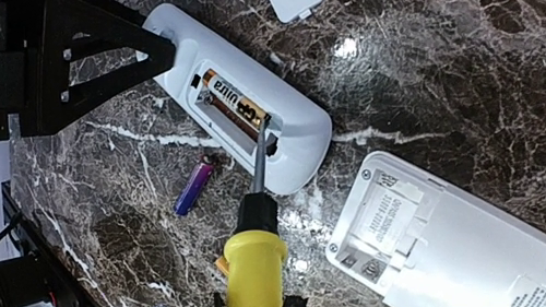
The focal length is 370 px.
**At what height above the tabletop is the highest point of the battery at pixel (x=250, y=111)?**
2.0 centimeters

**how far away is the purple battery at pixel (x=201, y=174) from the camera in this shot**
20.9 centimeters

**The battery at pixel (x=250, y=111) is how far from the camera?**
16.9 centimeters

